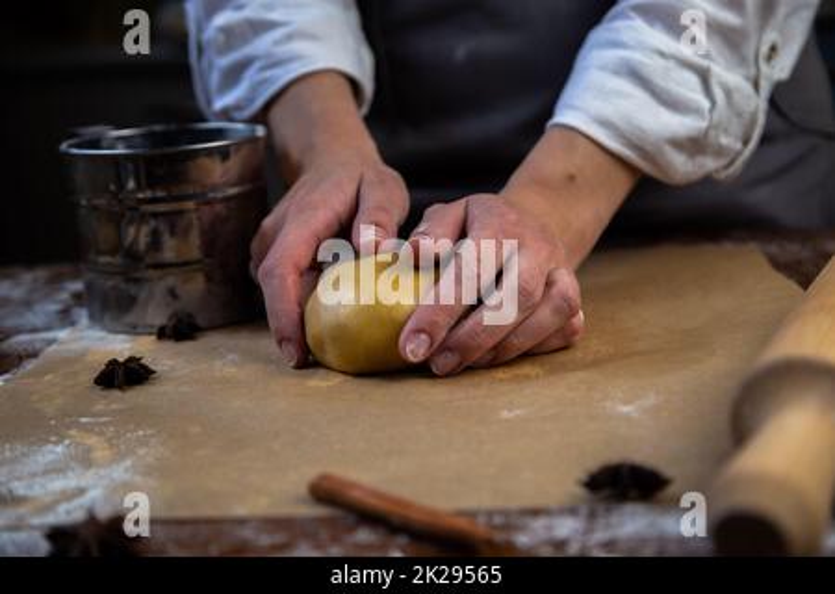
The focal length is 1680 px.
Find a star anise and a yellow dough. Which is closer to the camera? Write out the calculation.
Star anise: pixel (626, 481), depth ~ 78.2 cm
Yellow dough: pixel (362, 312), depth ~ 95.6 cm
Depths: 78.2 < 95.6
Answer: star anise
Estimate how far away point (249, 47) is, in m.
1.221
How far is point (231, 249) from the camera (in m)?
1.098
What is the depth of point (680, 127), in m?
1.096
